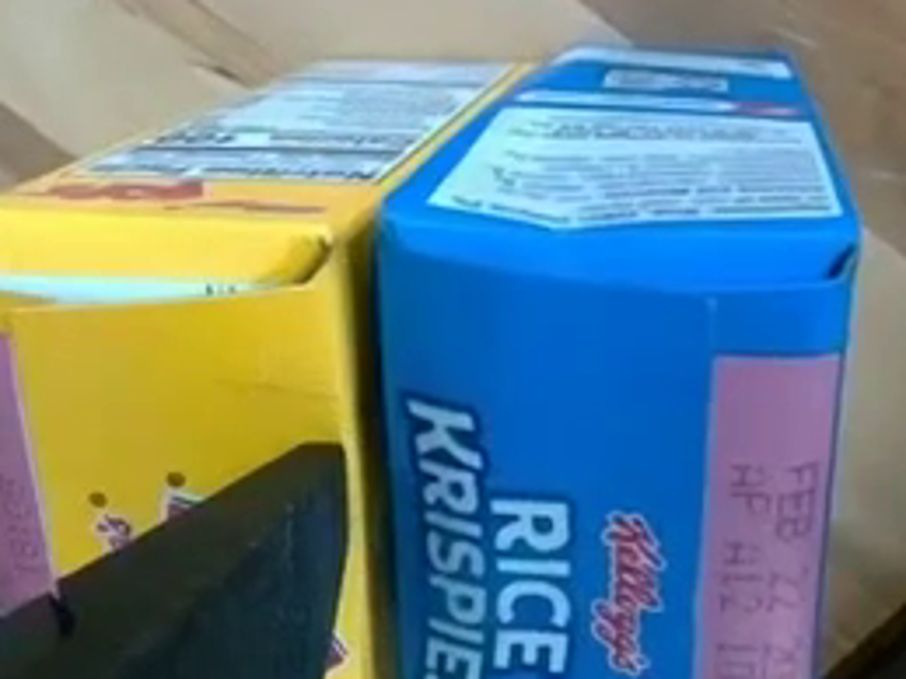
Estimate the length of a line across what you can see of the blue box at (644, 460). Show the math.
Physical size ≈ 4.0 cm
Edge pixels: (391, 436), (830, 479)
Size in the image = √((830 − 391)² + (479 − 436)²) = 441 px
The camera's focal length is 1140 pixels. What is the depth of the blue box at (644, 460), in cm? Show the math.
Distance from the camera = focal length × physical size ÷ size in the image = 1140 × 4.0 ÷ 441 = 10.3 cm
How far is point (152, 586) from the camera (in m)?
0.076
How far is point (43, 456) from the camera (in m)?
0.107
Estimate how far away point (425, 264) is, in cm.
9.9
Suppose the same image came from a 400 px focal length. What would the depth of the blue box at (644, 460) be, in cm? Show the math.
Distance from the camera = focal length × physical size ÷ size in the image = 400 × 4.0 ÷ 441 = 3.6 cm
